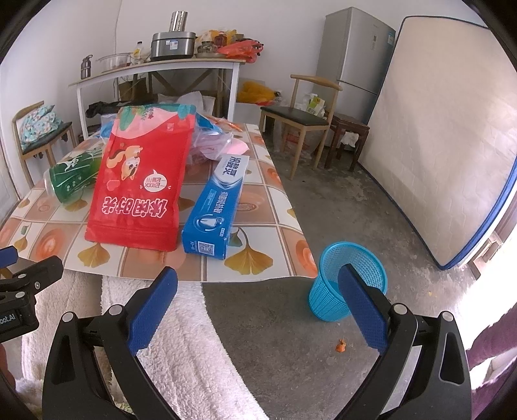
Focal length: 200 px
grip width for the blue toothpaste box = 0.049 m
true distance the blue toothpaste box at (220, 207) to the red snack bag at (142, 181) = 0.098 m
the orange scrap/the white side table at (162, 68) closer to camera = The orange scrap
estimated depth of the blue toothpaste box = 0.226 m
camera range to the red snack bag = 0.201 m
